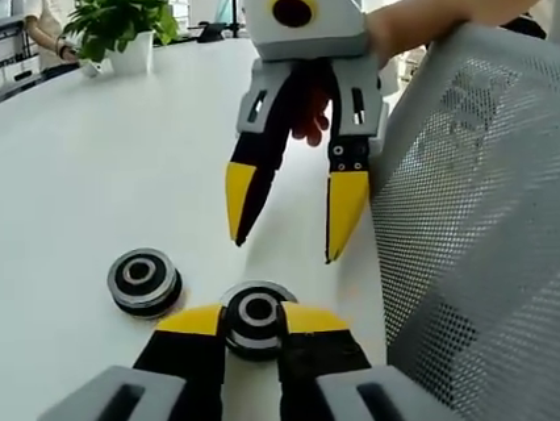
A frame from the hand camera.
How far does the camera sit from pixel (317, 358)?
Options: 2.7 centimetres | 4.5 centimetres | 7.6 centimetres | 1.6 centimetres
7.6 centimetres
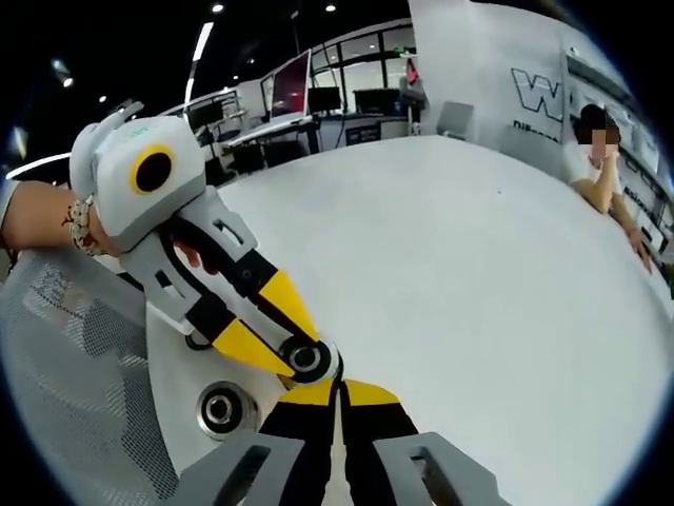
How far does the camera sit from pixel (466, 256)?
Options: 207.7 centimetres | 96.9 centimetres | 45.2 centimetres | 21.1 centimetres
21.1 centimetres
